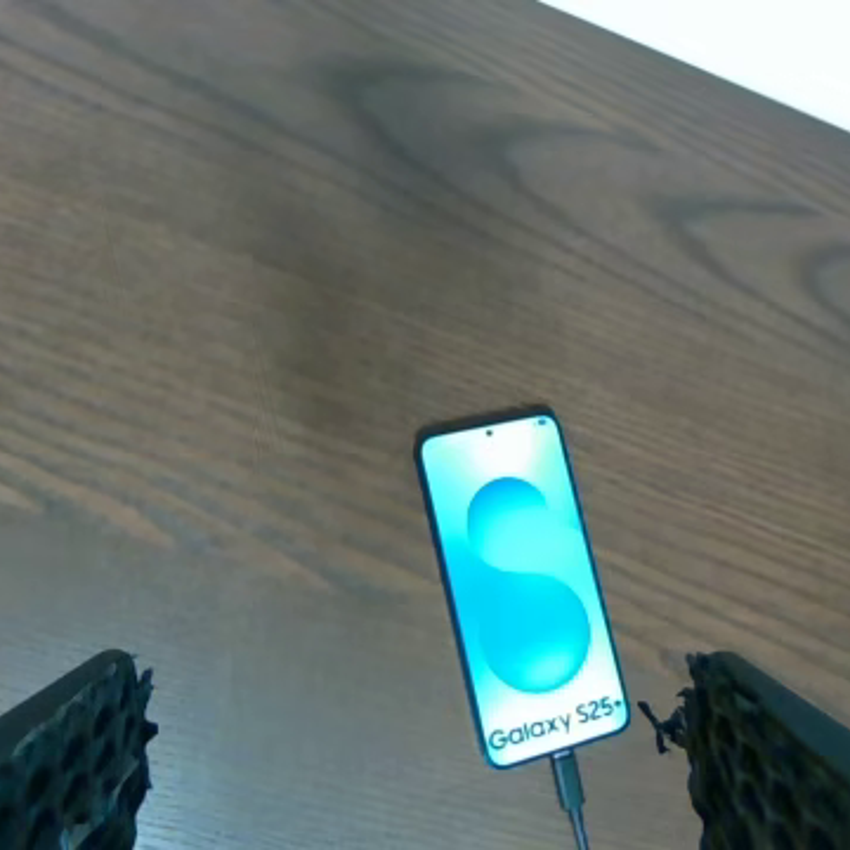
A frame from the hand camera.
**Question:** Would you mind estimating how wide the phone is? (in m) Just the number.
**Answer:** 0.074

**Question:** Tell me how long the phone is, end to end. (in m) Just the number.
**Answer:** 0.162

